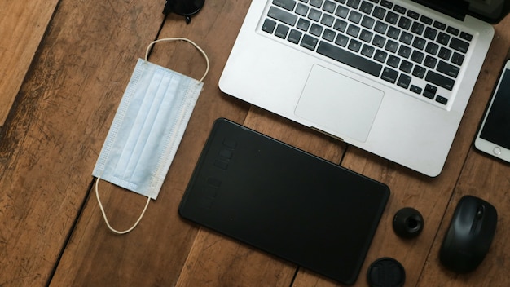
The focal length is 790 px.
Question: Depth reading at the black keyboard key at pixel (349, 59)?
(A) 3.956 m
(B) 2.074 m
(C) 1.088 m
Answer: (C) 1.088 m

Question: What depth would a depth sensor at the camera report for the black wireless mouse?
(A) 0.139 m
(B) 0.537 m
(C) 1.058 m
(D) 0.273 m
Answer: (C) 1.058 m

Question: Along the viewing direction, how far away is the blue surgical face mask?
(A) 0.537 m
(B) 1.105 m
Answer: (B) 1.105 m

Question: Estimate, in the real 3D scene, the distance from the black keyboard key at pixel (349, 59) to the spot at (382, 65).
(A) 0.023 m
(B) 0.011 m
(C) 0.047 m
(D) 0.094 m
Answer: (C) 0.047 m

